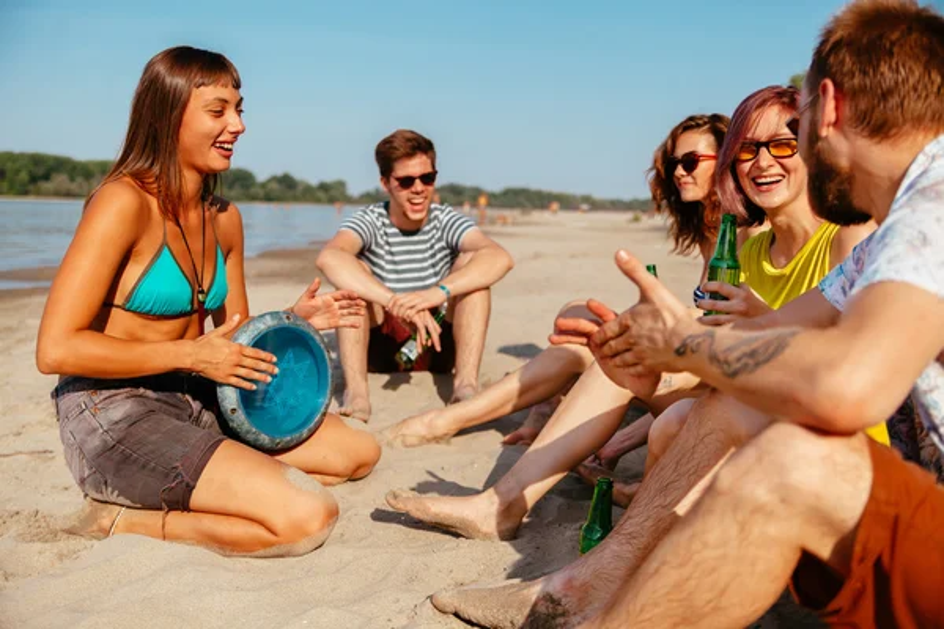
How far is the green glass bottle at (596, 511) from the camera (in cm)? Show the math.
Endpoints: (609, 477), (586, 553)
Physical size ≈ 28.7 cm
Size in the image = √((609 - 586)² + (553 - 477)²) = 79 px
Focal length ≈ 850 px
Depth = focal length · physical size / size in the image = 850 · 28.7 / 79 = 308.8 cm
